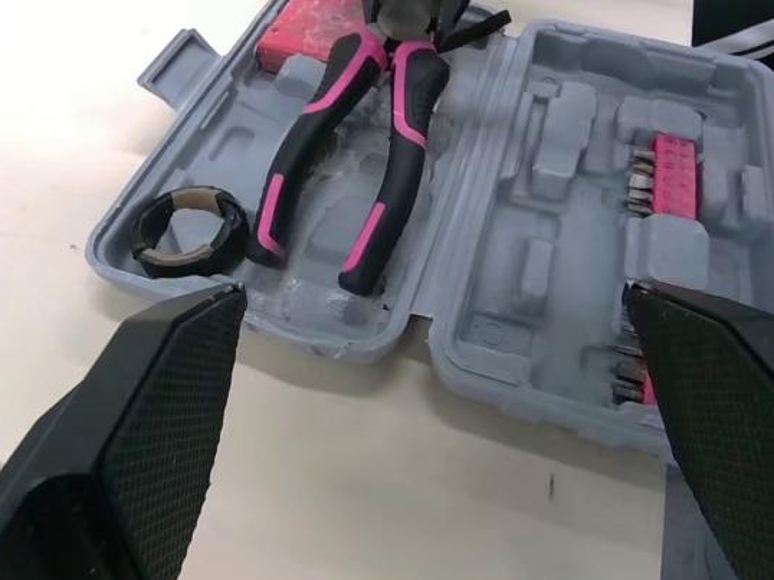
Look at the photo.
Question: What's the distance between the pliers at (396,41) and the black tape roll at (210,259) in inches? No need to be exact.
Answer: 4

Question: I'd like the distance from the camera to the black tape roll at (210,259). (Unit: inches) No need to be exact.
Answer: 8

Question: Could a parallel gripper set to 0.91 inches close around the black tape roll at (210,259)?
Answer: Nope.

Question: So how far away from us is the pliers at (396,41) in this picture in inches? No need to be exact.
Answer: 9

